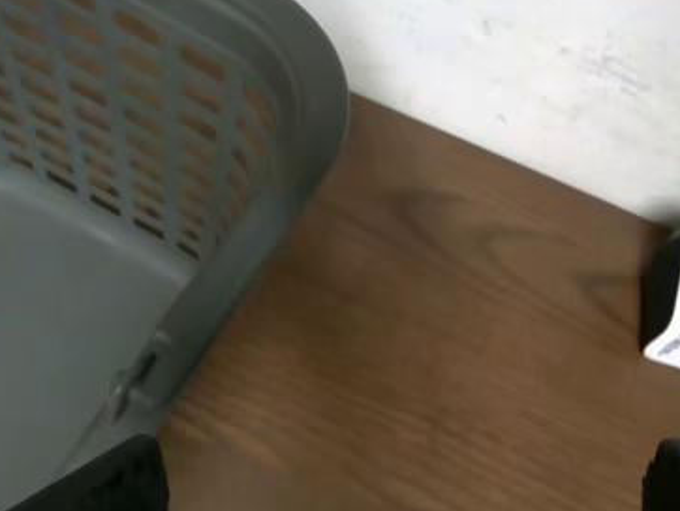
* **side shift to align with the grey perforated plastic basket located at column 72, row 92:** Left by 20.3 centimeters.
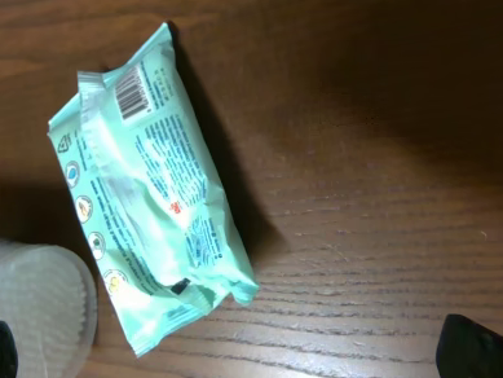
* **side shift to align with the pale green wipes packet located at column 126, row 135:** Left by 4.2 centimeters.
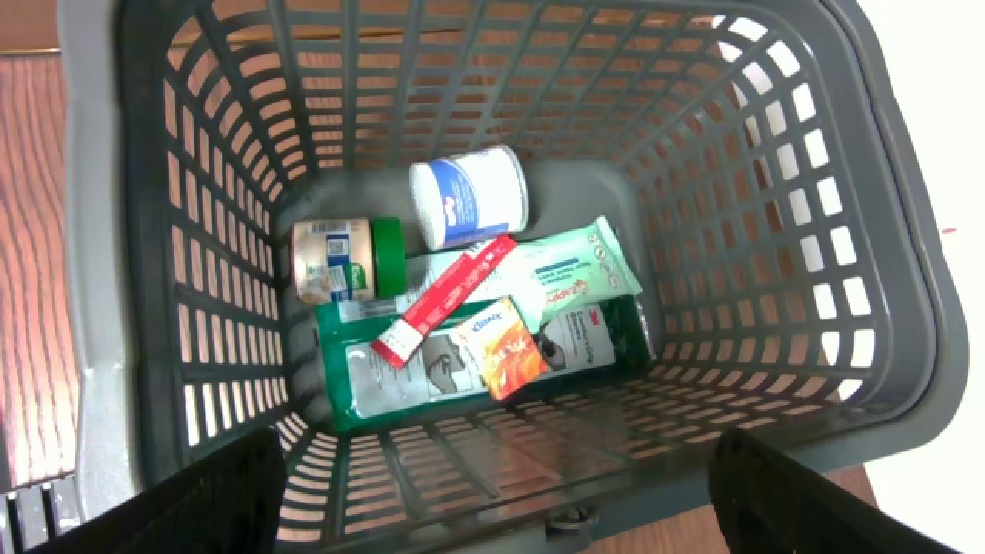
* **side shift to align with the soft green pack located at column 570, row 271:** Right by 6.9 centimeters.
